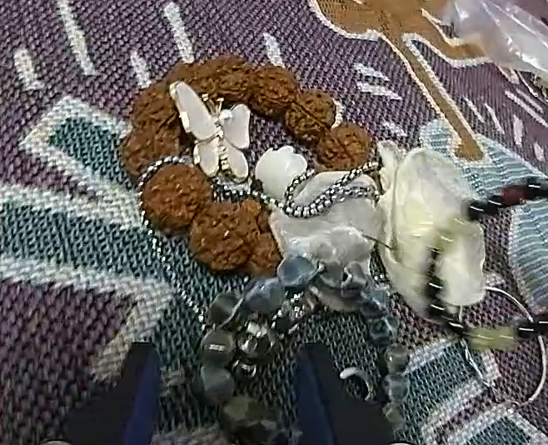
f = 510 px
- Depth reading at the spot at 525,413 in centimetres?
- 16.7 centimeters
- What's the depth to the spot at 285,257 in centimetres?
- 13.3 centimeters
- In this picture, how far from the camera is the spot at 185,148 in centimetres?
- 15.1 centimeters
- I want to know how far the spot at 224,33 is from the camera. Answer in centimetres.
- 21.0 centimeters
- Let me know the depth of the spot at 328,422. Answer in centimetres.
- 8.8 centimeters
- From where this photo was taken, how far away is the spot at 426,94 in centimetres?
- 25.5 centimeters
